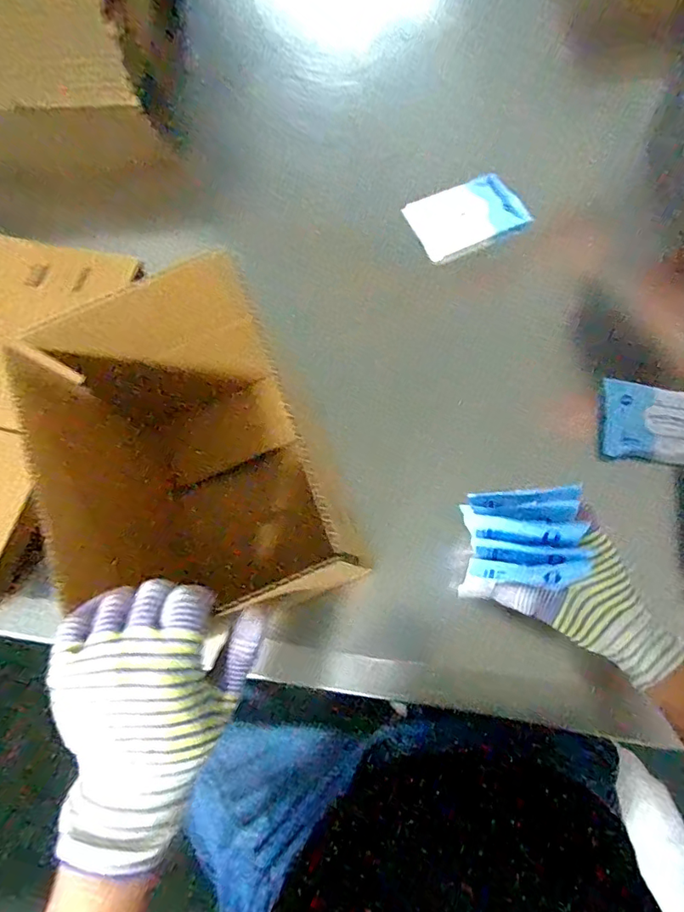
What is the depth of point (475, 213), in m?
0.627
